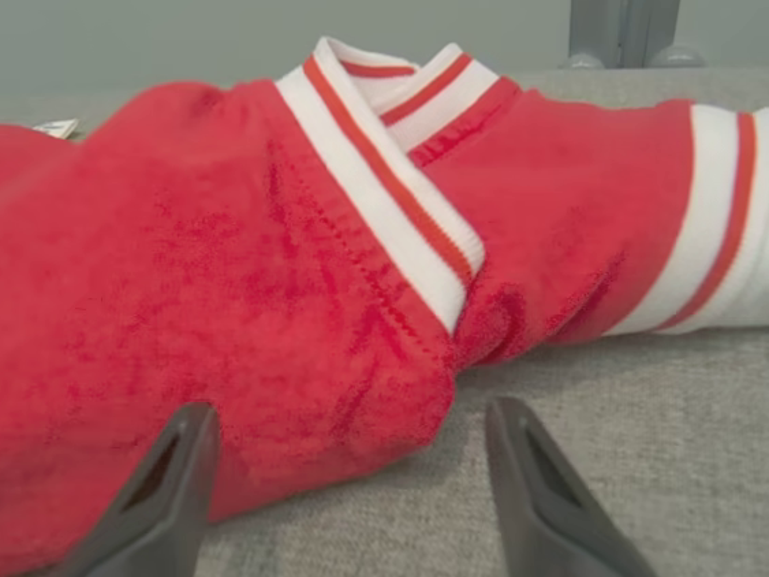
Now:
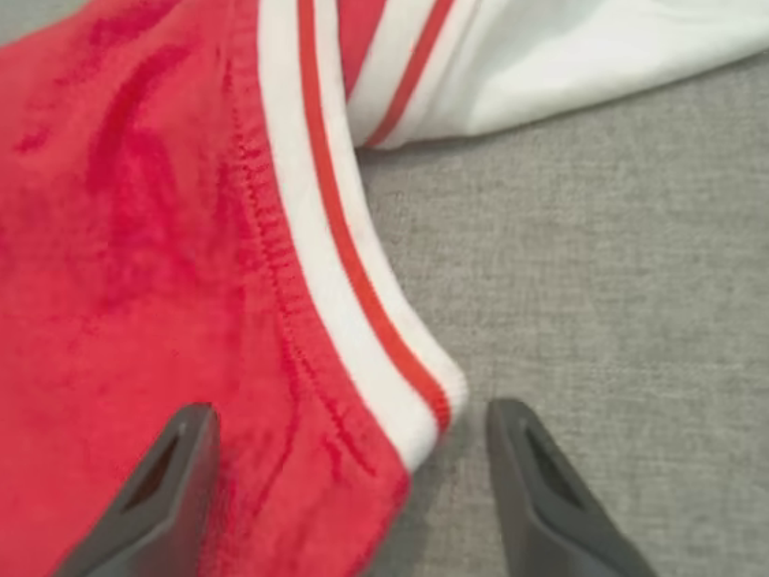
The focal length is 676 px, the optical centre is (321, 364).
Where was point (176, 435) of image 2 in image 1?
on the gripper
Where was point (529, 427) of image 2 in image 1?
on the gripper
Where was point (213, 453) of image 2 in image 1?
on the gripper
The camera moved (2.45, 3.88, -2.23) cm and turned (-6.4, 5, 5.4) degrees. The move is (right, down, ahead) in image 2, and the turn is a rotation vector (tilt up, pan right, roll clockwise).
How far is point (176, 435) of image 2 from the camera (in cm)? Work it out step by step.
In image 1: it moves with the camera, so can't triangulate
Estimated depth ~ 9.6 cm
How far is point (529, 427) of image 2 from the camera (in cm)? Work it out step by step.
In image 1: it moves with the camera, so can't triangulate
Estimated depth ~ 9.6 cm
